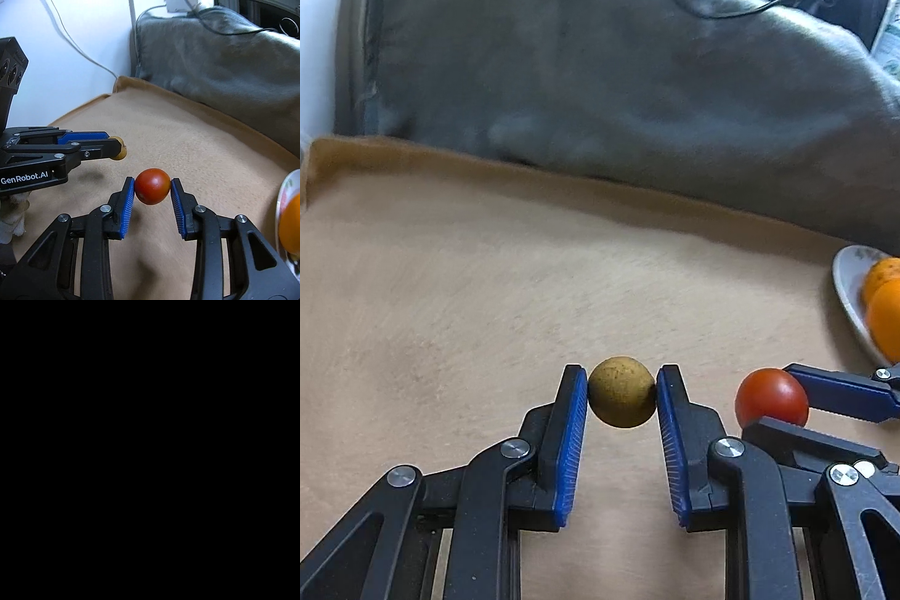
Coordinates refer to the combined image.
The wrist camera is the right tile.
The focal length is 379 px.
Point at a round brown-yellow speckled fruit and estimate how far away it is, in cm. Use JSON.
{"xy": [622, 392], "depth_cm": 11.4}
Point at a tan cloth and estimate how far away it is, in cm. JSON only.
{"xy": [414, 313], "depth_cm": 18.4}
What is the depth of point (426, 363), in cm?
16.8
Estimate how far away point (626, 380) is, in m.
0.117
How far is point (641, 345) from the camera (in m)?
0.214
